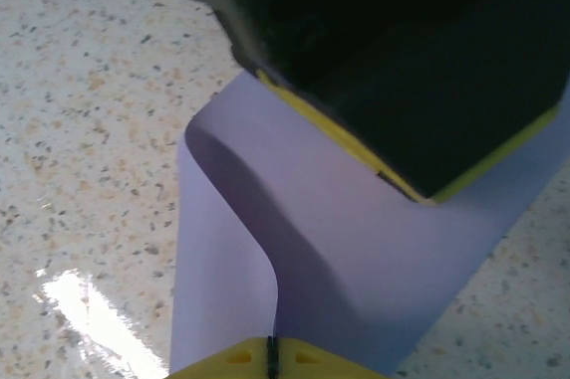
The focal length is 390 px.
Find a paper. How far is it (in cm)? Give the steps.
Location: (282, 213)
Edges: (180, 213), (520, 213)
Apparent size = 520 - 180 = 340 px
Physical size ≈ 10.6 cm
Depth = focal length × physical size / apparent size = 390 × 10.6 / 340 = 12.2 cm
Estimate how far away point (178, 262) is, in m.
0.126
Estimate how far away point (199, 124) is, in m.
0.133
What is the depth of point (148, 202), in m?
0.131
